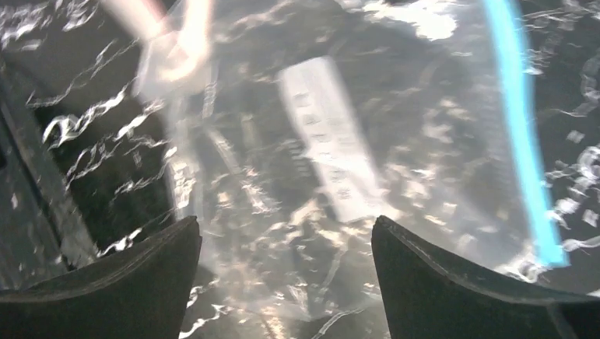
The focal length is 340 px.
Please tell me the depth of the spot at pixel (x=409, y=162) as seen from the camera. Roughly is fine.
0.29 meters
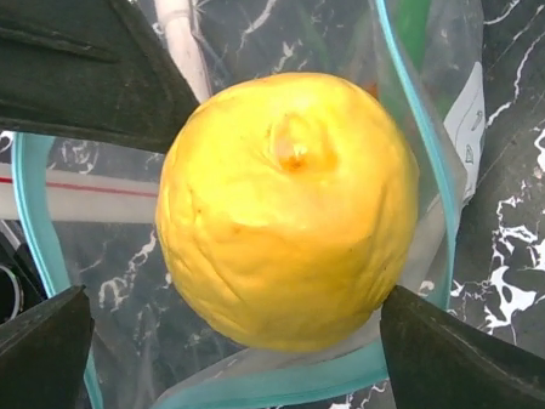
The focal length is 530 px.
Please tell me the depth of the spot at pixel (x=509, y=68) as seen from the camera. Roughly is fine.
0.33 meters
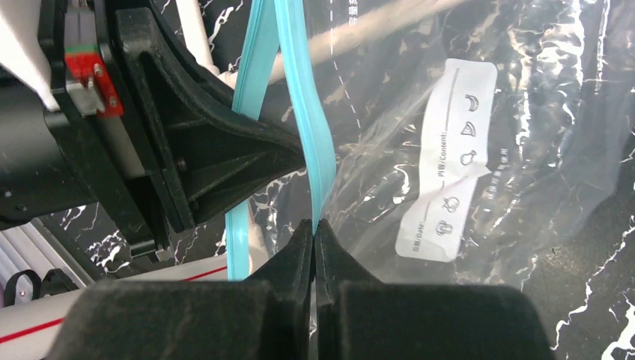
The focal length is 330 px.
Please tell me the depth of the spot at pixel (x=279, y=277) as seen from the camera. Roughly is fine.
0.08 meters
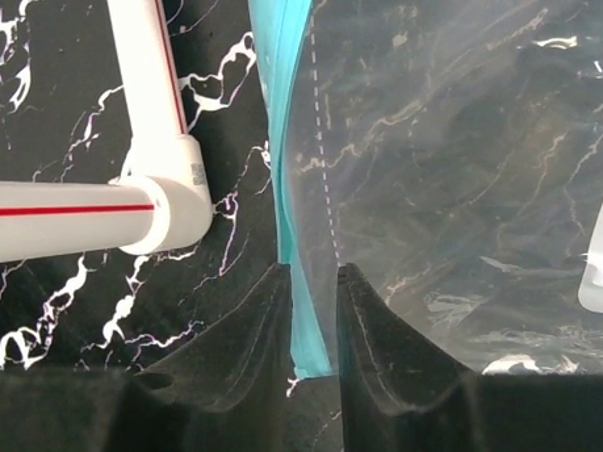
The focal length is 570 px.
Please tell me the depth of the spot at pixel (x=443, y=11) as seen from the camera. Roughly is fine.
0.27 meters
